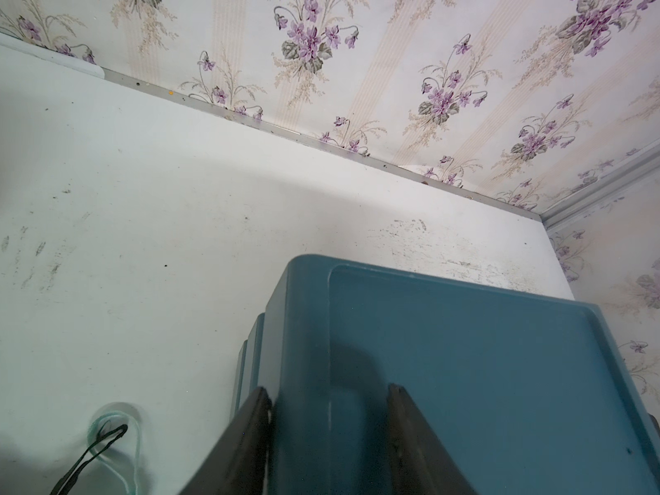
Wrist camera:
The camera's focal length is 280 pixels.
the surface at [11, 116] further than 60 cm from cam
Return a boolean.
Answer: false
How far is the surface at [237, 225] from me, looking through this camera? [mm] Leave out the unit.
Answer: 357
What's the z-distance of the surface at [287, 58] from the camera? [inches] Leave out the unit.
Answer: 15.7
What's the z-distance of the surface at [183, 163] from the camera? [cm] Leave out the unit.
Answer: 36.6
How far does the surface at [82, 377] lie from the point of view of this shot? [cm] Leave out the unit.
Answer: 24.1
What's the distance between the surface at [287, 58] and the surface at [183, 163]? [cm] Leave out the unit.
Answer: 20.4
